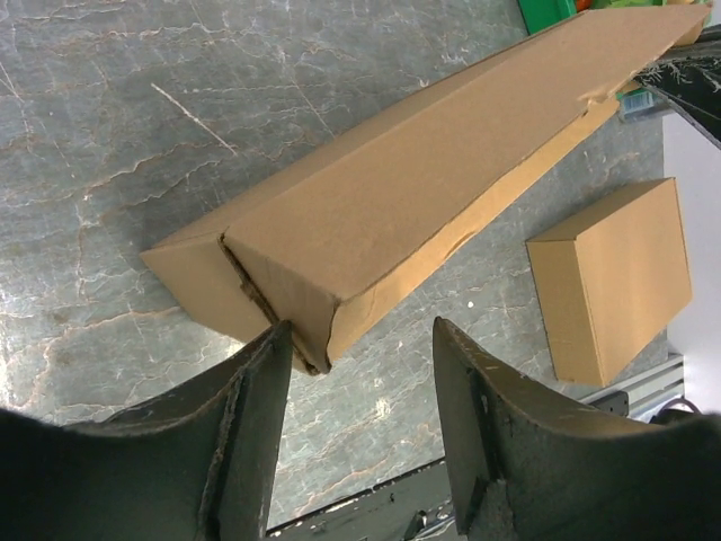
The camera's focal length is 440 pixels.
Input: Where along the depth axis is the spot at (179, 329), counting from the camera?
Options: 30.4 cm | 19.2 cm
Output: 30.4 cm
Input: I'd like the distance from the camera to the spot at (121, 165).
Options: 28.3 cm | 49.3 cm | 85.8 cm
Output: 28.3 cm
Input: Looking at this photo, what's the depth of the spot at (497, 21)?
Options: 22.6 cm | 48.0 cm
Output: 48.0 cm
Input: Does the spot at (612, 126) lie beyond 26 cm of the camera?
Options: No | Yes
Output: Yes
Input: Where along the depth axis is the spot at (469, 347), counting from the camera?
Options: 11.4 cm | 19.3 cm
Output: 11.4 cm
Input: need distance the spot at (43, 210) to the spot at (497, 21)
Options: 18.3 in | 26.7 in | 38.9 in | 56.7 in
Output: 18.3 in
